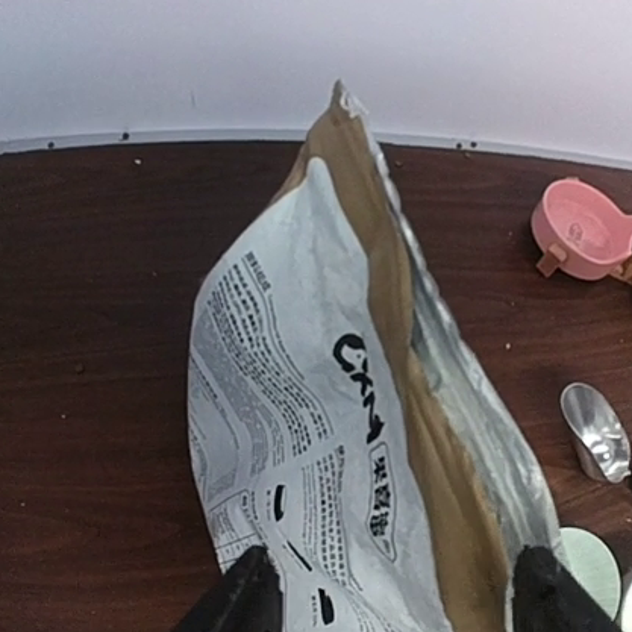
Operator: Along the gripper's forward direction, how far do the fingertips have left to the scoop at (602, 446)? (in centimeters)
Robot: 28.7 cm or so.
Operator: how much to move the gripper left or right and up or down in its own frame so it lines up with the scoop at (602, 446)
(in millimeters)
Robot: Shift 193 mm right and 212 mm down.
